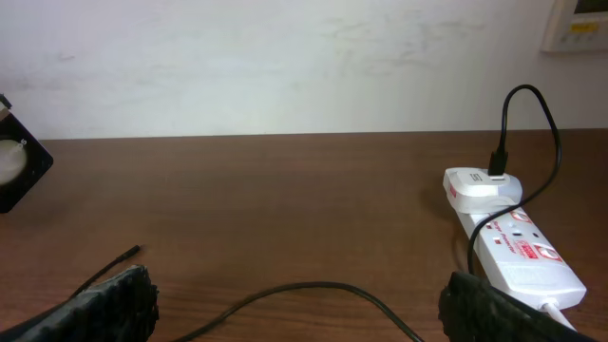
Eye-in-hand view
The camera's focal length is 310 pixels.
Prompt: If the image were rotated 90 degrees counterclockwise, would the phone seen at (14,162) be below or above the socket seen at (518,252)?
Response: below

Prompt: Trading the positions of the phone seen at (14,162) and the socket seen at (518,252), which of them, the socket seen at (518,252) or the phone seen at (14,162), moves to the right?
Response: the phone

